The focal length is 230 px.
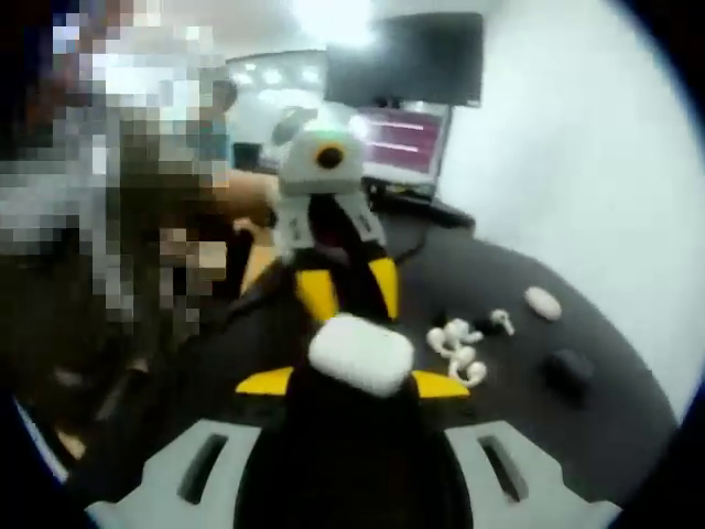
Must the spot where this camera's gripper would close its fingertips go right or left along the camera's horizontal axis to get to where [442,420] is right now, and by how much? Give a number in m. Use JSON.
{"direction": "right", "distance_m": 0.018}

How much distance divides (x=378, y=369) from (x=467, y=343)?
0.104 meters

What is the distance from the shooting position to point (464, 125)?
146.8cm

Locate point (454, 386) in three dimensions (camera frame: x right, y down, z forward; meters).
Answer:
(0.042, 0.051, 0.082)

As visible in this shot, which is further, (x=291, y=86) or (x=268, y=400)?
(x=291, y=86)

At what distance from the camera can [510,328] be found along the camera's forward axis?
7.54 inches

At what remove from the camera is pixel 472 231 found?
1231 mm

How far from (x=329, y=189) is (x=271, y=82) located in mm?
2827

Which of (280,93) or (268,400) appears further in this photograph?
(280,93)

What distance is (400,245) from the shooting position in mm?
392

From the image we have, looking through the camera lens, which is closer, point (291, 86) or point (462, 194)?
point (462, 194)

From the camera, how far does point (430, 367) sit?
14.1 centimetres

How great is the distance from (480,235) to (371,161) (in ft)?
2.591

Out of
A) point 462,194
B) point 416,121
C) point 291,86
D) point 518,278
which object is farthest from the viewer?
point 291,86

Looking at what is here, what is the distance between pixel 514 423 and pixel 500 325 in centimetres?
12.4

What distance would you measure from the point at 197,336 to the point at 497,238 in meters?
1.190

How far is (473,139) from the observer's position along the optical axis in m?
1.320

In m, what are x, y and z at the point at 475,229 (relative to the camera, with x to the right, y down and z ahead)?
(0.720, -0.213, 1.236)

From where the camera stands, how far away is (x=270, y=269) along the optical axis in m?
0.231

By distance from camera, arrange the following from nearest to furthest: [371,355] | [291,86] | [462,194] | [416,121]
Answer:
[371,355] → [416,121] → [462,194] → [291,86]

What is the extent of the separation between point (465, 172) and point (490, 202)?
0.513m

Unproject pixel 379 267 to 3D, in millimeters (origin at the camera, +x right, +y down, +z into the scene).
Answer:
(21, 1, 184)

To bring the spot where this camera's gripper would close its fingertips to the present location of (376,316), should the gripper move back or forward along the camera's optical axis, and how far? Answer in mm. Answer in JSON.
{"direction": "forward", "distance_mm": 49}

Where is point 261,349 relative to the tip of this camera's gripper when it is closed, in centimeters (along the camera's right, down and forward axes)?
(-6.8, -0.3, 0.3)

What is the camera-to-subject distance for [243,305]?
0.165m

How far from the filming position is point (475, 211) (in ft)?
4.151

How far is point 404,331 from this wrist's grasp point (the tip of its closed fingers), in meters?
0.057
